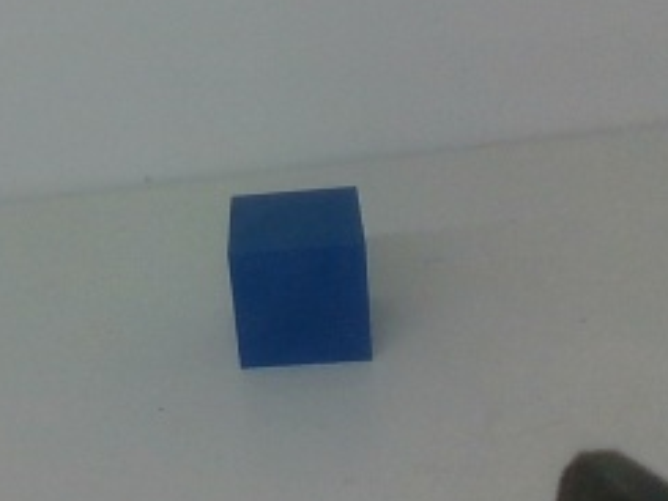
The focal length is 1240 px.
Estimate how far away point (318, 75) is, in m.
0.63
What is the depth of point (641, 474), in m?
0.11
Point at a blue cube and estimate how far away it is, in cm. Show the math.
Pixel: (299, 283)
Endpoints: (292, 193), (306, 365)
Apparent size = √((306 − 292)² + (365 − 193)²) = 173 px
Real size ≈ 6.7 cm
Distance = focal length × real size ÷ apparent size = 1240 × 6.7 ÷ 173 = 48.0 cm
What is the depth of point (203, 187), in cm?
65.1
